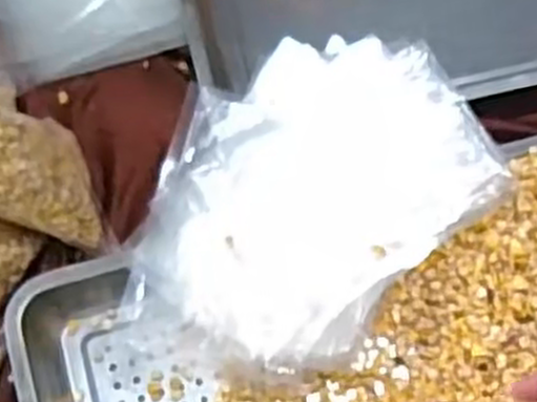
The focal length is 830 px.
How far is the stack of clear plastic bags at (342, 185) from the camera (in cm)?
68.3
